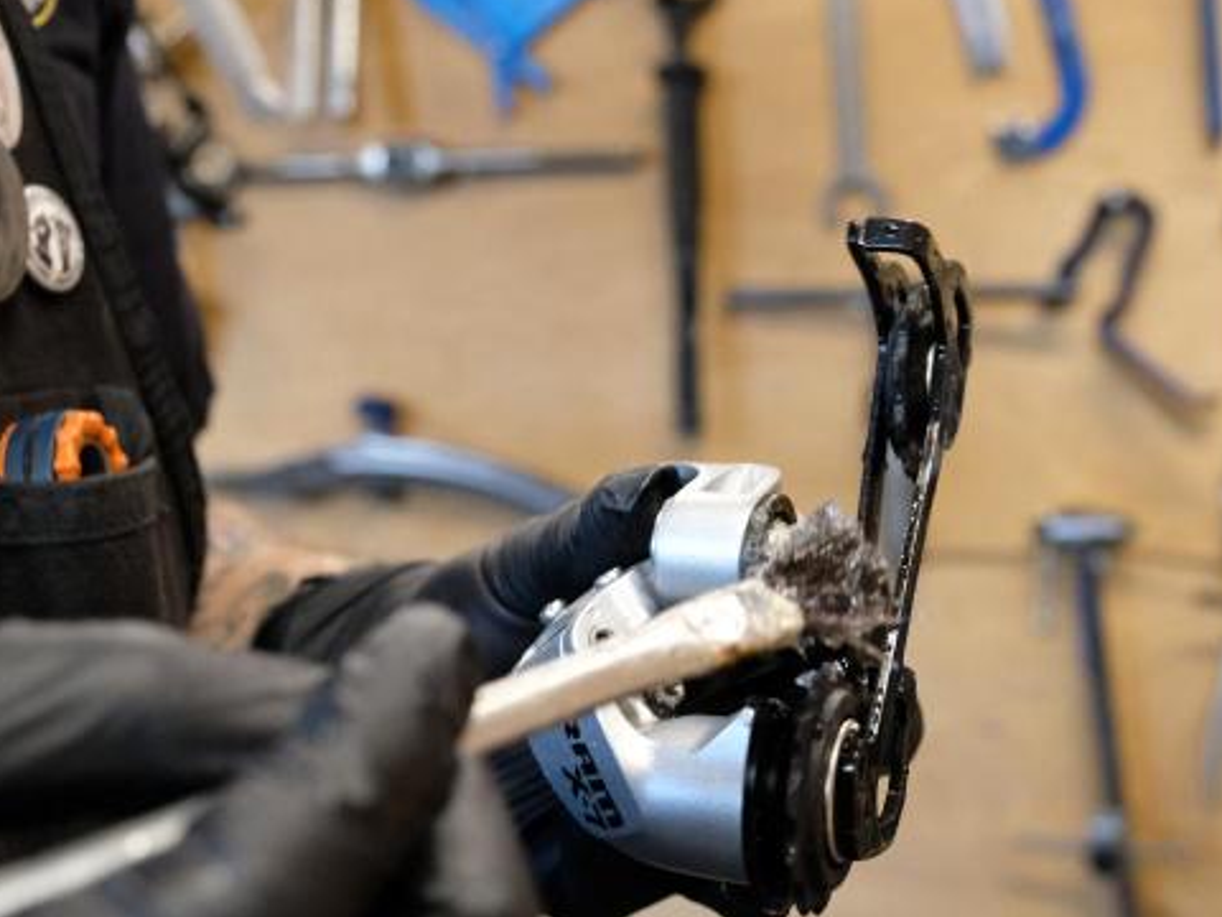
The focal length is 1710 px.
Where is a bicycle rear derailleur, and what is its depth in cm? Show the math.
Position in the image: (770, 717)
Edge pixels: (617, 915), (958, 268)
Size in pixels = sqrt((958 - 617)^2 + (915 - 268)^2) = 731 px
Real size: about 15.3 cm
Depth = focal length * real size / size in pixels = 1710 * 15.3 / 731 = 35.8 cm
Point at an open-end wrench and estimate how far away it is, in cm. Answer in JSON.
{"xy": [841, 21], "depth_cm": 105.7}
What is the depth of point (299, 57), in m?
1.213
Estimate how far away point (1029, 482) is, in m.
1.049
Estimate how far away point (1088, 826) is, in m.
1.064
